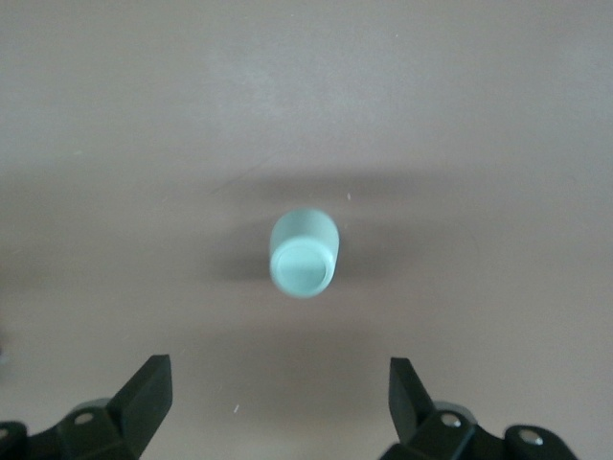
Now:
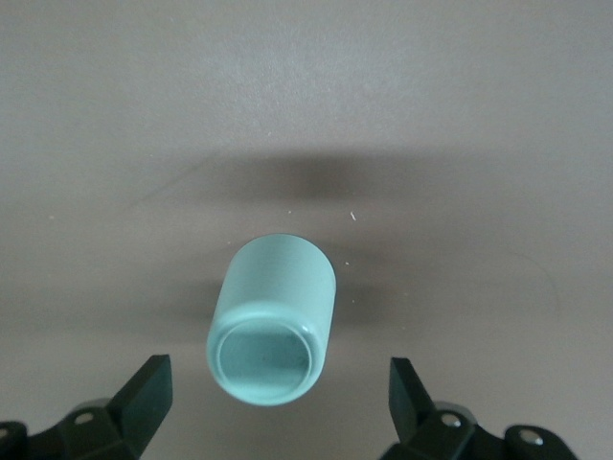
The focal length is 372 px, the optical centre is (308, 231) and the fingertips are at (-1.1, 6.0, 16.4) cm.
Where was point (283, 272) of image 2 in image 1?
[310, 226]
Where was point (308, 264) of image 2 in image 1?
[325, 223]
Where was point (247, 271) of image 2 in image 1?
[287, 226]
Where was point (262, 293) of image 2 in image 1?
[298, 232]
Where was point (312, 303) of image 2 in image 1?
[327, 241]
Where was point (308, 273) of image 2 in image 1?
[325, 228]
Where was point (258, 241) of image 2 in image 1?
[290, 212]
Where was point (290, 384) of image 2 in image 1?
[314, 281]
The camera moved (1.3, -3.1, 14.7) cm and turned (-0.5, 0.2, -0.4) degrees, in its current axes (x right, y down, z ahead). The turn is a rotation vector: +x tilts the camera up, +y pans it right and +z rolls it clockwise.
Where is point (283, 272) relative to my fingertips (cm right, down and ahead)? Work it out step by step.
In image 1: (310, 226)
Lens distortion: small
Corrected for the turn = (310, 226) rotated by (0.5, -0.2, 0.4) degrees = (309, 223)
Shift in y = 223 − 272 = -49 px
Pixels from centre = 223 − 231 = -8 px
Depth = (focal length × move down − pixels from centre × move ahead) / shift = (372 × (-3.1) − (-8) × 14.7) / (-49) = (-1153.2 − (-117.6)) / (-49) = -1035.6 / (-49) = 21.1 cm
Right of the camera = (x − centre x) × depth / focal length = (283 − 308) × 21.1 / 372 = -1.4 cm
Down from the camera = (y − centre y) × depth / focal length = (272 − 231) × 21.1 / 372 = 2.3 cm
Offset = (right, down, depth) − fingertips = (-1.4, 2.3, 21.1) − (-1.1, 6.0, 16.4) = (-0.3, -3.7, 4.7) cm
Between the fingers? no
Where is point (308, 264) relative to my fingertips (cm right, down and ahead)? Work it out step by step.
In image 1: (325, 223)
Lens distortion: small
Corrected for the turn = (325, 223) rotated by (0.5, -0.2, 0.4) degrees = (324, 220)
Shift in y = 220 − 264 = -44 px
Pixels from centre = 220 − 231 = -11 px
Depth = (focal length × move down − pixels from centre × move ahead) / shift = (372 × (-3.1) − (-11) × 14.7) / (-44) = (-1153.2 − (-161.7)) / (-44) = -991.5 / (-44) = 22.5 cm
Right of the camera = (x − centre x) × depth / focal length = (308 − 308) × 22.5 / 372 = 0.0 cm
Down from the camera = (y − centre y) × depth / focal length = (264 − 231) × 22.5 / 372 = 2.0 cm
Offset = (right, down, depth) − fingertips = (0.0, 2.0, 22.5) − (-1.1, 6.0, 16.4) = (1.1, -4.0, 6.1) cm
Between the fingers? no
